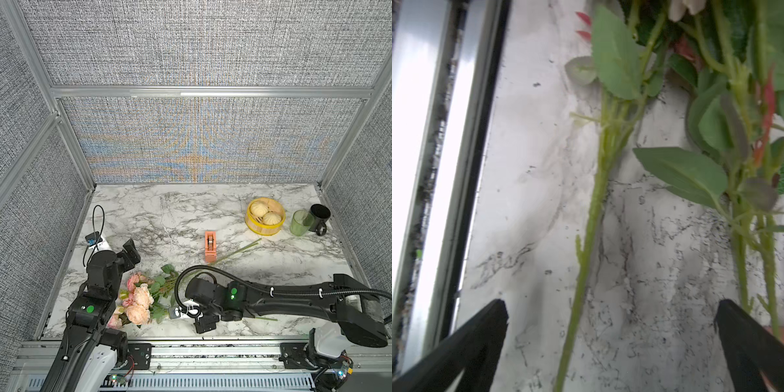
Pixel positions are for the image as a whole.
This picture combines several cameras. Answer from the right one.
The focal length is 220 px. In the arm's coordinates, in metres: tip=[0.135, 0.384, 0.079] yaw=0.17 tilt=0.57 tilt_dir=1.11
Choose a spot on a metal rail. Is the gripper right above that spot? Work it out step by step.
Metal rail: at (392, 170)
Going straight down, the gripper lands at: (585, 269)
Offset right in the image ≈ -0.105 m
Offset up in the image ≈ 0.060 m
Image right, in the arm's axes = (cos(yaw), sin(yaw)) = (cos(0.17), sin(0.17)) = (0.986, 0.169)
Image up, in the arm's axes = (-sin(yaw), cos(yaw)) = (-0.169, 0.986)
Move = offset right × image right + offset up × image up = -0.105 × (0.986, 0.169) + 0.060 × (-0.169, 0.986) = (-0.114, 0.041) m
Goal = tip + move = (0.135, 0.384) + (-0.114, 0.041) = (0.021, 0.425) m
Distance to move = √((-0.114)² + 0.041²) = 0.121 m
Lined up (within 0.02 m)? 0.121 ≥ 0.02, so no
